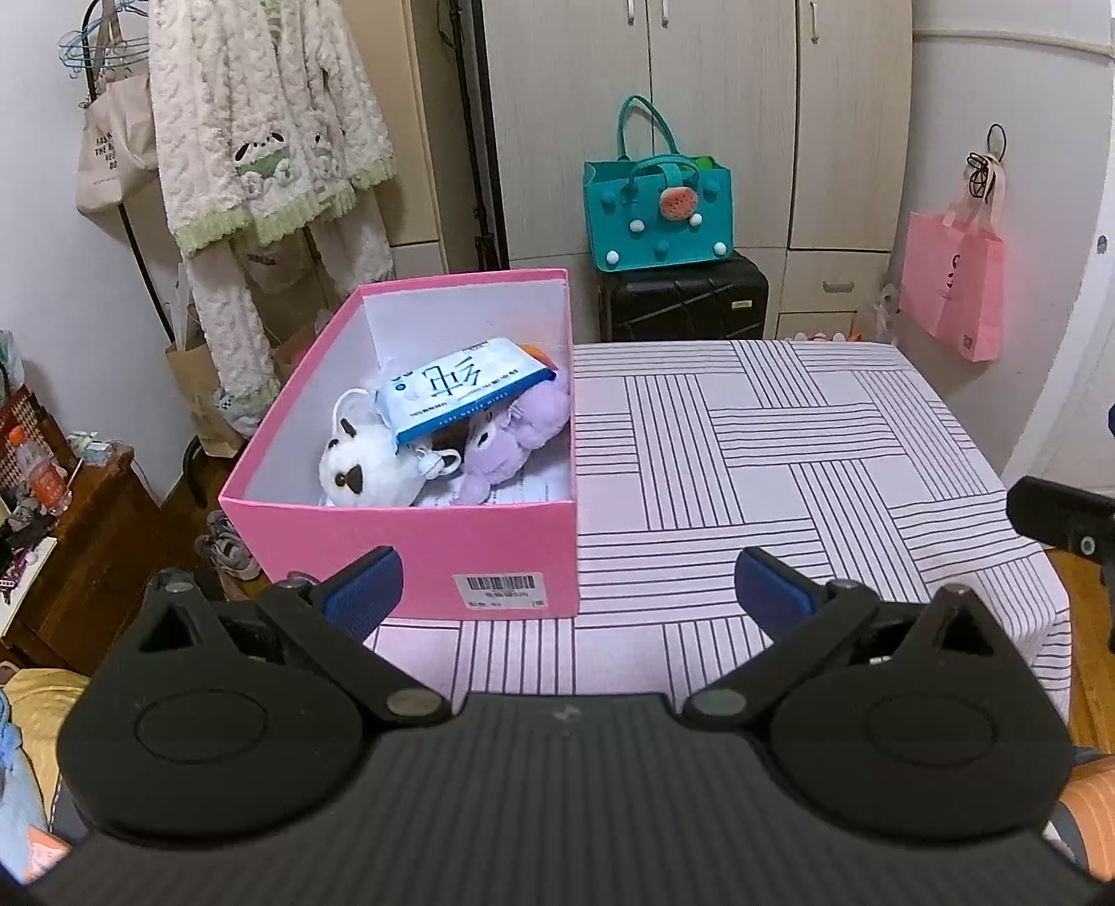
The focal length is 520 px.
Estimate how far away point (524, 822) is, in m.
0.04
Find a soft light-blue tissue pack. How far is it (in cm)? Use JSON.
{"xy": [458, 385], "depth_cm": 37.4}
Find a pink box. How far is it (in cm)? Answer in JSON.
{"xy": [404, 322], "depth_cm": 49.0}
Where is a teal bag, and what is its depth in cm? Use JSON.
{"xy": [663, 209], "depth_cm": 91.3}
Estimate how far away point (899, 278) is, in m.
1.16
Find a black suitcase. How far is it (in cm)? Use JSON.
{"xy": [718, 300], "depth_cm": 101.9}
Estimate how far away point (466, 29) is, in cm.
96.6
